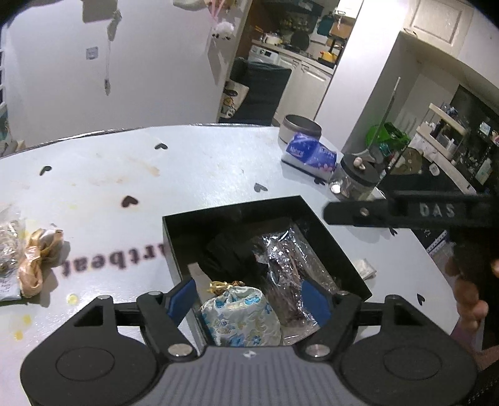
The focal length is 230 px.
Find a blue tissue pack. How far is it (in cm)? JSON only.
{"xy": [305, 154], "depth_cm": 50.1}
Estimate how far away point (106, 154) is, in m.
0.40
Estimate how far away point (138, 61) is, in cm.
76.0
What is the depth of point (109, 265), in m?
0.26
